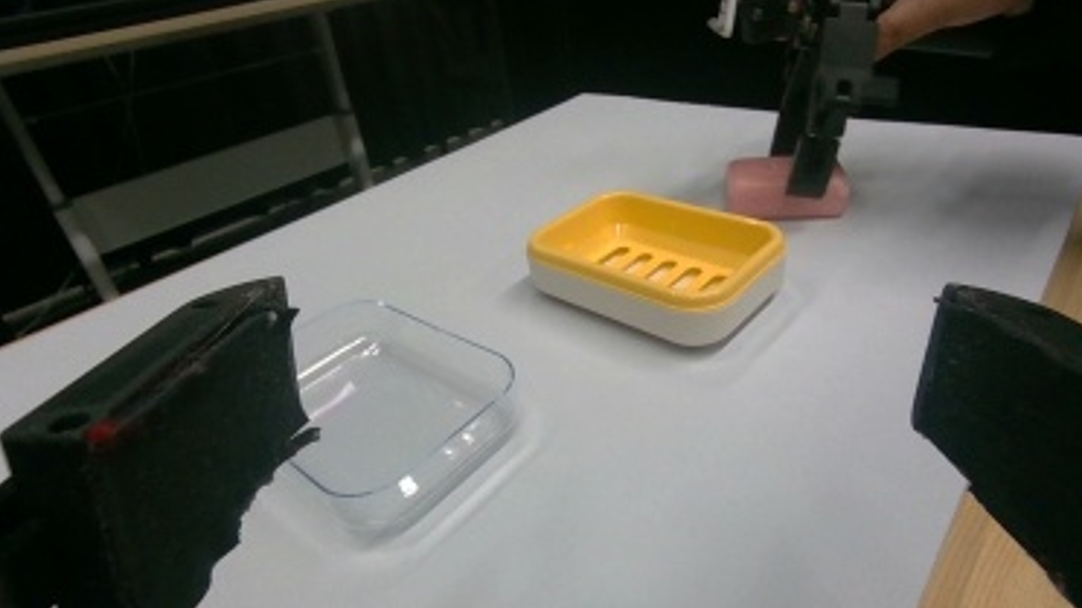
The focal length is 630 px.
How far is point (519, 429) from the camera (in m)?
0.29
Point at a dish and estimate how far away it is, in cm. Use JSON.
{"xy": [658, 263], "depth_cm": 38.1}
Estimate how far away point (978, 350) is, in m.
0.08
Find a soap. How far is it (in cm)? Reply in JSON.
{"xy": [766, 193], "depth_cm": 42.2}
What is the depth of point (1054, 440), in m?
0.07
